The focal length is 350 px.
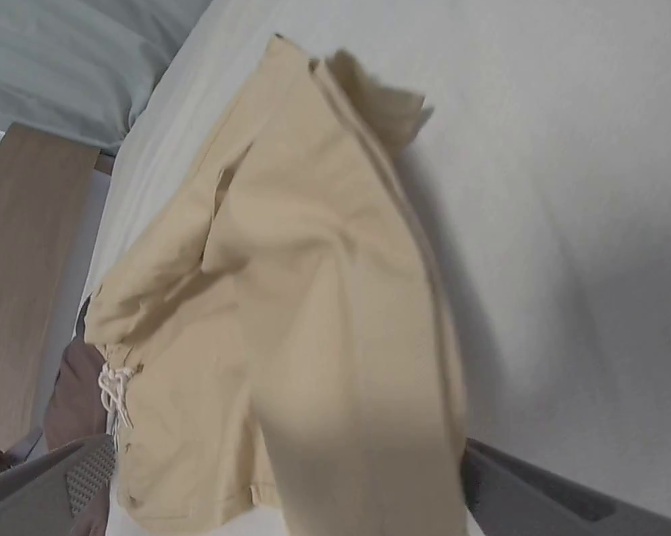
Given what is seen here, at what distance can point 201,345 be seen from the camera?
26.9 cm

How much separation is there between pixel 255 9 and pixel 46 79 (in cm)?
104.3

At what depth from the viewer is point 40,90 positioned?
2.971ft

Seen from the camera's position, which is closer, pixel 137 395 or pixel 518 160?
pixel 518 160

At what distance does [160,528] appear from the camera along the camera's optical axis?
24.0 cm

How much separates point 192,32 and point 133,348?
3.368ft

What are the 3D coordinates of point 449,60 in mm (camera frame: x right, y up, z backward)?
(62, 105, -163)

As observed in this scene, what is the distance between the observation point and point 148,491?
0.262 m

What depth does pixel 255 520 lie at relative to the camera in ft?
0.581

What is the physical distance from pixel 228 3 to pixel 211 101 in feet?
1.255

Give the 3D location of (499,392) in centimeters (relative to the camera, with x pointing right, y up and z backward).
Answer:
(5.8, -4.3, -11.6)

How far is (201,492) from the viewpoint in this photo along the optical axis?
0.217m

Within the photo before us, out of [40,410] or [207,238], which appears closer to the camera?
[207,238]

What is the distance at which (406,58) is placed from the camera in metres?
0.186

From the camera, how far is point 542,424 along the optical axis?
103mm

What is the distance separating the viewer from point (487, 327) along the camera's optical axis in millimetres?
125

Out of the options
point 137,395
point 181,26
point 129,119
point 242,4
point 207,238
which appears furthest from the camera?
point 129,119

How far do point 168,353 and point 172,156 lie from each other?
1.162 ft

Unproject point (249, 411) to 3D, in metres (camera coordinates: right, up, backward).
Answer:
(-0.047, -0.083, -0.188)

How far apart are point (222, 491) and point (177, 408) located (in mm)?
129

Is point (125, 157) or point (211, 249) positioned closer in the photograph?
point (211, 249)

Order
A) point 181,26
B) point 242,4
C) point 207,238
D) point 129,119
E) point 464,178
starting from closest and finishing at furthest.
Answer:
1. point 464,178
2. point 207,238
3. point 242,4
4. point 181,26
5. point 129,119

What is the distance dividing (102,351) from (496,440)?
0.481 meters
